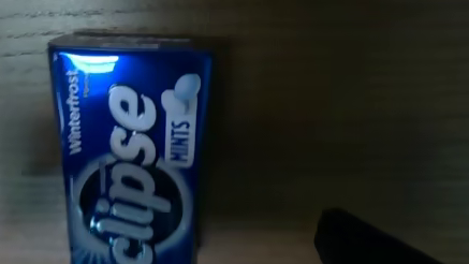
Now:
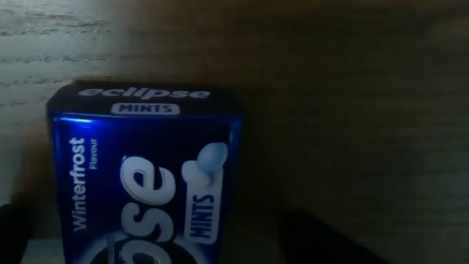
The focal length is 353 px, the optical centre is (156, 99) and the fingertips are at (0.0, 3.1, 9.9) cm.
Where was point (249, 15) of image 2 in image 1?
out of view
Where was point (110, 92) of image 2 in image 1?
[102, 38]
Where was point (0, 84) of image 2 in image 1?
[11, 36]
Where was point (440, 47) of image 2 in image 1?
[398, 1]
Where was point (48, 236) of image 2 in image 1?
[52, 175]
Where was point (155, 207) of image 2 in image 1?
[139, 132]
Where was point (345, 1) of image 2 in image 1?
out of view
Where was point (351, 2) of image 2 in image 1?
out of view
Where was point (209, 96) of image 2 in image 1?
[189, 40]
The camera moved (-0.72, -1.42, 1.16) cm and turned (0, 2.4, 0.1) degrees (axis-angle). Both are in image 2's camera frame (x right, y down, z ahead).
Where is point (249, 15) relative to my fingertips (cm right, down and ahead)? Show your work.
Match in image 1: out of view, so can't triangulate
Depth ~ 8.4 cm
Right of the camera = (x - centre x) * depth / focal length = (249 - 156) * 8.4 / 353 = 2.2 cm
Down from the camera = (y - centre y) * depth / focal length = (15 - 99) * 8.4 / 353 = -2.0 cm
Offset = (right, down, depth) - fingertips = (2.2, -2.0, 8.4) - (0.0, 3.1, 9.9) = (2.2, -5.1, -1.5) cm
Between the fingers? no
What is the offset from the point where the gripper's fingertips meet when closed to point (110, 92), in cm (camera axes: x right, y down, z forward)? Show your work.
Match in image 1: (102, 38)
Lens distortion: small
With the camera's turn undone = (102, 38) rotated by (0, -2.4, -0.1) degrees = (87, 38)
Parallax in y = 38 - 92 = -54 px
Pixels from centre = 38 - 99 = -61 px
Depth = (focal length * move down - pixels from centre * move ahead) / parallax = (353 * (-1.42) - (-61) * 1.16) / (-54) = (-501.26 - (-70.76)) / (-54) = -430.5 / (-54) = 8.0 cm
Right of the camera = (x - centre x) * depth / focal length = (110 - 156) * 8.0 / 353 = -1.0 cm
Down from the camera = (y - centre y) * depth / focal length = (92 - 99) * 8.0 / 353 = -0.2 cm
Offset = (right, down, depth) - fingertips = (-1.0, -0.2, 8.0) - (0.0, 3.1, 9.9) = (-1.0, -3.3, -1.9) cm
Between the fingers? no
